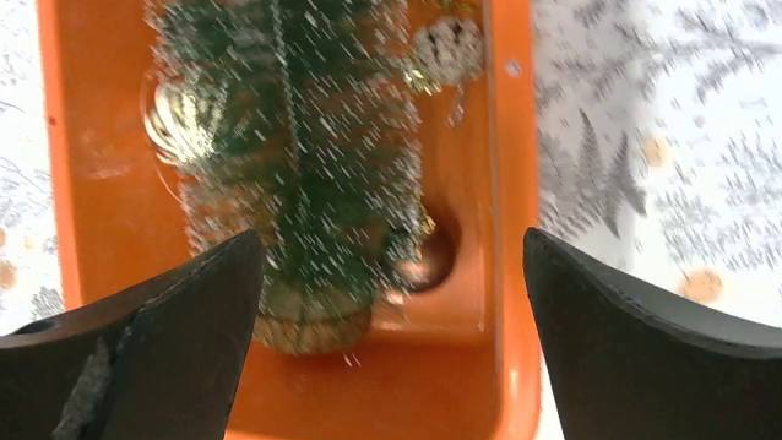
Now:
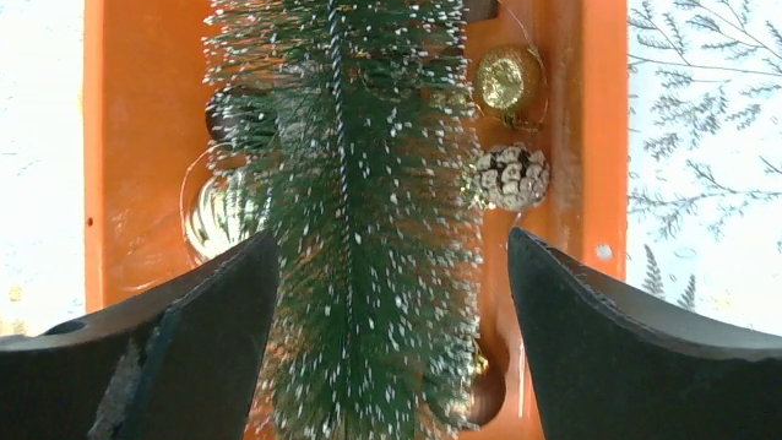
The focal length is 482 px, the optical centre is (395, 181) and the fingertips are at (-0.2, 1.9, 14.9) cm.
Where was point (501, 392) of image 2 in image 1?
[451, 253]
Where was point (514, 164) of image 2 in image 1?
[447, 34]
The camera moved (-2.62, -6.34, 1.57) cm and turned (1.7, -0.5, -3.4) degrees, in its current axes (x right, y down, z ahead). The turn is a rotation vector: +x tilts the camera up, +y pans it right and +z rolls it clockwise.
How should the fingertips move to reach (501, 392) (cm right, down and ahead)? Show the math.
In image 1: (451, 253)
Lens distortion: small
Without the rotation = (451, 253) rotated by (-1.7, 0.5, 3.4) degrees = (451, 271)
Parallax in y = 271 − 392 = -121 px
Pixels from centre = 271 − 181 = 90 px
Depth = (focal length × move down − pixels from centre × move ahead) ÷ parallax = (482 × (-6.34) − 90 × 1.57) ÷ (-121) = (-3055.88 − 141.3) ÷ (-121) = -3197.18 ÷ (-121) = 26.4 cm
Right of the camera ≈ 5.9 cm
Down from the camera ≈ 11.7 cm
Offset = (right, down, depth) − fingertips = (5.9, 11.7, 26.4) − (-0.2, 1.9, 14.9) = (6.1, 9.8, 11.5) cm
Between the fingers? no
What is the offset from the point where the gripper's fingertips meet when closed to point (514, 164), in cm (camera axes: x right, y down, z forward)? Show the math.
In image 1: (447, 34)
Lens distortion: small
Without the rotation = (447, 34) rotated by (-1.7, 0.5, 3.4) degrees = (459, 53)
Parallax in y = 53 − 164 = -111 px
Pixels from centre = 53 − 181 = -128 px
Depth = (focal length × move down − pixels from centre × move ahead) ÷ parallax = (482 × (-6.34) − (-128) × 1.57) ÷ (-111) = (-3055.88 − (-200.96)) ÷ (-111) = -2854.92 ÷ (-111) = 25.7 cm
Right of the camera = (x − centre x) × depth ÷ focal length = (514 − 395) × 25.7 ÷ 482 = 6.3 cm
Down from the camera = (y − centre y) × depth ÷ focal length = (164 − 181) × 25.7 ÷ 482 = -0.9 cm
Offset = (right, down, depth) − fingertips = (6.3, -0.9, 25.7) − (-0.2, 1.9, 14.9) = (6.5, -2.8, 10.8) cm
Between the fingers? no
